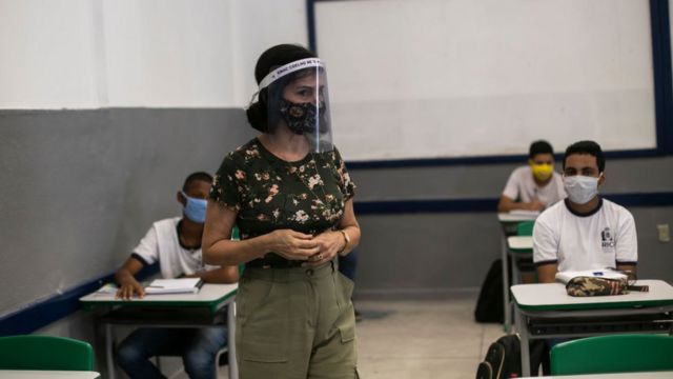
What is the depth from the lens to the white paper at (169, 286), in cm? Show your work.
Edge pixels: (145, 287), (201, 285)
Real size across the line of sight ≈ 25.4 cm
Size in the image = √((201 - 145)² + (287 - 285)²) = 56 px
Focal length ≈ 840 px
Distance = focal length × real size / size in the image = 840 × 25.4 / 56 = 381.0 cm
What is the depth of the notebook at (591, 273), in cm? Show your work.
Edge pixels: (555, 278), (624, 273)
Real size across the line of sight ≈ 28.1 cm
Size in the image = √((624 - 555)² + (278 - 273)²) = 69 px
Distance = focal length × real size / size in the image = 840 × 28.1 / 69 = 342.1 cm
